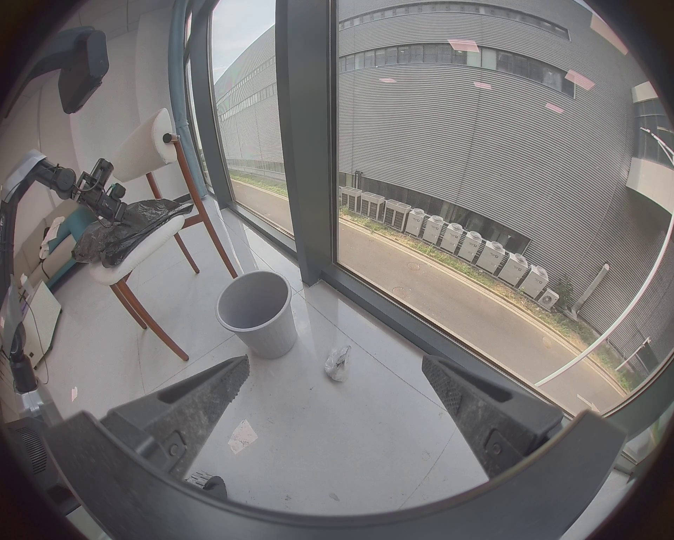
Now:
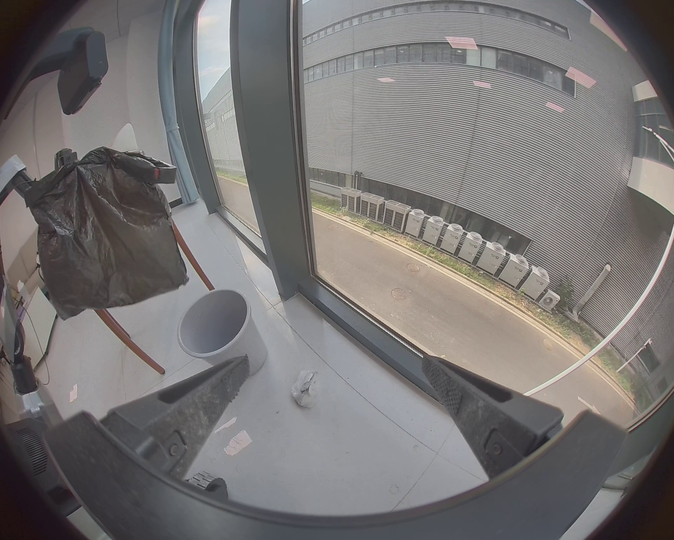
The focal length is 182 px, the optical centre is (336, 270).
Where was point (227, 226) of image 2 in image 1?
[240, 220]
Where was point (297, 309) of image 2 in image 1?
[321, 294]
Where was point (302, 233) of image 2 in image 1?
[329, 222]
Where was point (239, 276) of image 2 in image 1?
[260, 265]
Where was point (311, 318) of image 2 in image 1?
[335, 302]
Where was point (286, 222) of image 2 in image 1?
[317, 211]
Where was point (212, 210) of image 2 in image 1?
[223, 205]
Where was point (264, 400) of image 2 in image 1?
[297, 379]
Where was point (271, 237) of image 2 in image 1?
[303, 224]
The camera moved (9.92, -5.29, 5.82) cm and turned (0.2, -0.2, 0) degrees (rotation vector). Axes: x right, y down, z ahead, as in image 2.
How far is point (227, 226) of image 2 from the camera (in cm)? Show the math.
Match in image 1: (240, 220)
Lens distortion: too large to triangulate
Depth ≈ 133.3 cm
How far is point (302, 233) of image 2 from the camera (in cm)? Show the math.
Match in image 1: (329, 222)
Lens distortion: small
With the camera's turn undone = (329, 222) rotated by (-0.2, 0.2, 0) degrees = (330, 223)
Shift in x = 330 - 302 = 28 px
Pixels from centre = 330 - 336 = -6 px
Depth = (focal length × move right - pixels from centre × move ahead) / shift = (182 × 9.92 - (-6) × 5.82) / 28 = (1805.44 - (-34.92)) / 28 = 1840.36 / 28 = 65.7 cm
